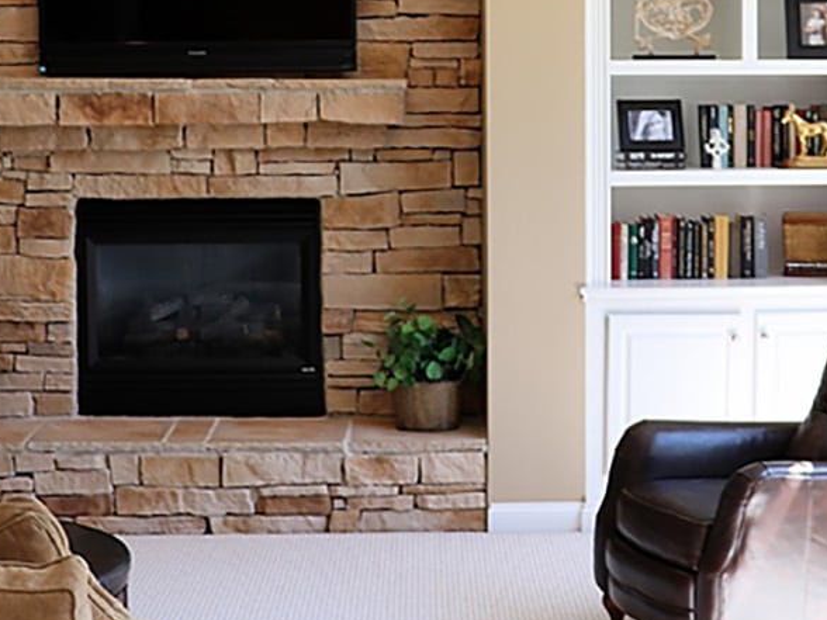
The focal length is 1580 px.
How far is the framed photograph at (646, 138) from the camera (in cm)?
550.0
